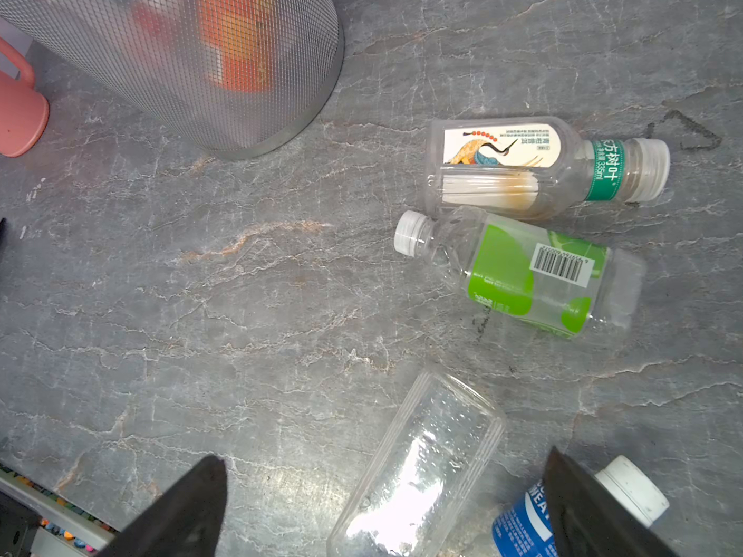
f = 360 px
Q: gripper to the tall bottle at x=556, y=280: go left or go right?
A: In this image, the tall bottle at x=556, y=280 sits on the gripper's right.
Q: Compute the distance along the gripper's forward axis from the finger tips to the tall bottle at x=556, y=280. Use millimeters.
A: Measured along the approach axis, the fingertips are short of the tall bottle at x=556, y=280 by 130 millimeters.
